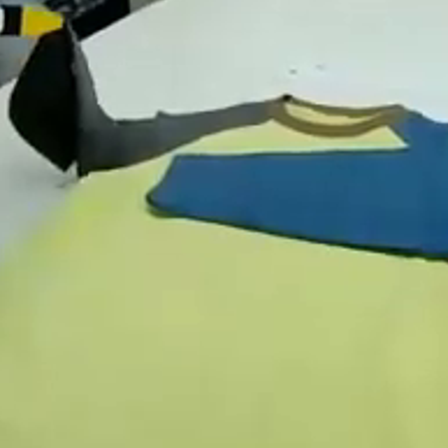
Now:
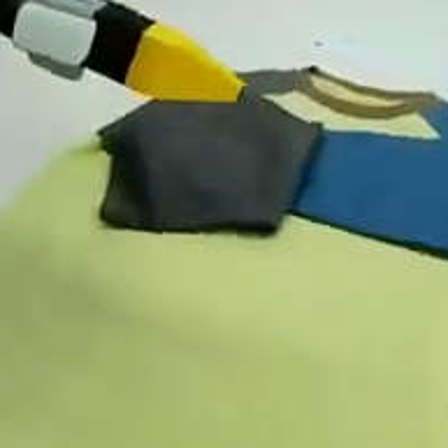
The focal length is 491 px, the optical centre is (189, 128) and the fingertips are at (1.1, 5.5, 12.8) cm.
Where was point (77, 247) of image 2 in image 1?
[78, 281]
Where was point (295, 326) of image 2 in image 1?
[275, 331]
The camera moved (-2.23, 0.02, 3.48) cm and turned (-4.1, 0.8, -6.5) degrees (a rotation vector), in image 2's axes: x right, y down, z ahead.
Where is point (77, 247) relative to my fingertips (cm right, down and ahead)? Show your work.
In image 1: (78, 281)
Lens distortion: too large to triangulate
Depth ≈ 30.1 cm
Right of the camera ≈ -7.1 cm
Down from the camera ≈ 7.6 cm
From the fingertips = (right, down, depth) − fingertips = (-7.1, 7.6, 30.1) − (1.1, 5.5, 12.8) = (-8.2, 2.1, 17.3) cm
If I closed now, would that point be between the fingertips? no
